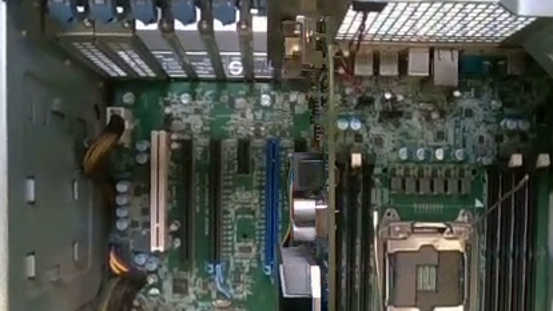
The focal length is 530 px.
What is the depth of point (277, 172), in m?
0.38
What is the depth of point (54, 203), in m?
0.30
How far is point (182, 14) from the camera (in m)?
0.26
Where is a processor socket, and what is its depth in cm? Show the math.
Position in the image: (428, 266)
Endpoints: (378, 278), (473, 278)
Size in pixels = 473 - 378 = 95 px
Actual size ≈ 7.1 cm
Distance from the camera = focal length * actual size / size in pixels = 530 * 7.1 / 95 = 39.6 cm
